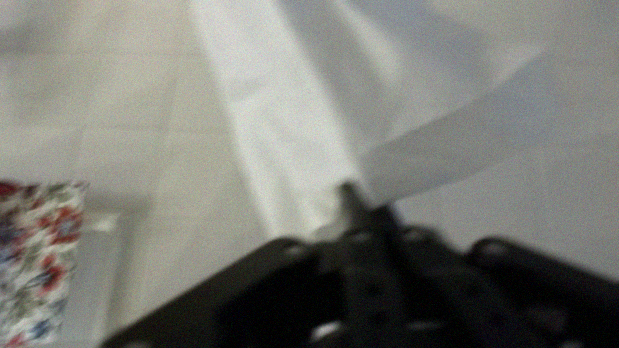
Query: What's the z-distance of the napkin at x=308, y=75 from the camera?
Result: 6.5 in
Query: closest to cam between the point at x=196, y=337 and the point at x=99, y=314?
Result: the point at x=196, y=337
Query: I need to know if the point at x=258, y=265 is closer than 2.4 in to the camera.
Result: no
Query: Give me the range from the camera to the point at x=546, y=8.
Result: 25.3 in
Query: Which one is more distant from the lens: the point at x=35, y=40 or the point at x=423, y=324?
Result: the point at x=35, y=40
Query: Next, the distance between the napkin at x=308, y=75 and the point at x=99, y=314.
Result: 18.4 in
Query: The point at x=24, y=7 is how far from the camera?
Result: 26.6 in
